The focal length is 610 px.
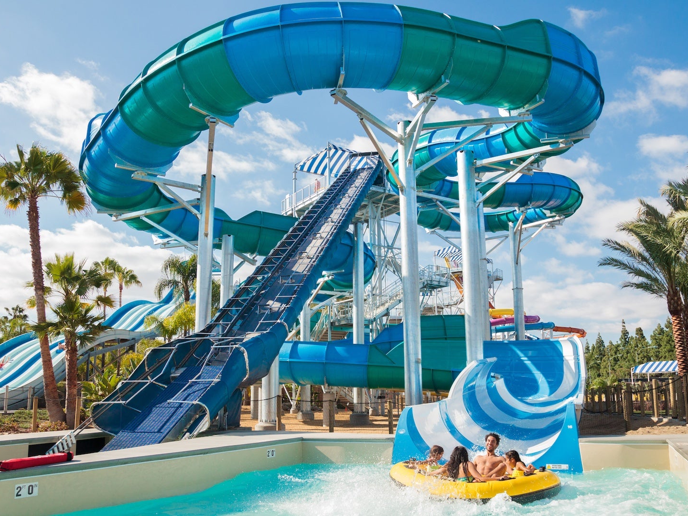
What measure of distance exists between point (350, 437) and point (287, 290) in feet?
15.1

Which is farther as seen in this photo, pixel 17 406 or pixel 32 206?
pixel 17 406

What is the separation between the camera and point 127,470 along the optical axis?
7.64m

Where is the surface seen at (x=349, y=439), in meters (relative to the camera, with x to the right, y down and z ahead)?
(0.10, 3.18, 10.75)

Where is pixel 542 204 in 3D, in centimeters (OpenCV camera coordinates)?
(759, -206, 2347)

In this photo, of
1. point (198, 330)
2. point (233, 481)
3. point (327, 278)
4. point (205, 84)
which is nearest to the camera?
point (233, 481)

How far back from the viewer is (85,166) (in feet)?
53.8

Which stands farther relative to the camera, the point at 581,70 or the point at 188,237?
the point at 188,237

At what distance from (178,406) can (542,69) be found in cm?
993

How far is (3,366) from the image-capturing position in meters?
30.7

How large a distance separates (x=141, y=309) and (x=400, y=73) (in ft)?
113

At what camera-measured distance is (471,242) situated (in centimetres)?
1554

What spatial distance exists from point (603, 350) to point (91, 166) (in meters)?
67.3

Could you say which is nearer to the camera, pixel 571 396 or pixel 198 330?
pixel 571 396

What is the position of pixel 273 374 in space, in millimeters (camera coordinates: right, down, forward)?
(-2030, 3327, 17567)

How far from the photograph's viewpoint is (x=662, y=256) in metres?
19.7

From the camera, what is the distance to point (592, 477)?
944cm

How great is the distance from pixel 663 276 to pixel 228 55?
15891 millimetres

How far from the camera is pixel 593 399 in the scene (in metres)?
20.4

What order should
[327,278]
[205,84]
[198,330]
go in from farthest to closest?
[327,278], [198,330], [205,84]

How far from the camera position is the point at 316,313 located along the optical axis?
117ft

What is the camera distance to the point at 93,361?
30420 millimetres

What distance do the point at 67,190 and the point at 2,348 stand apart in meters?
19.8
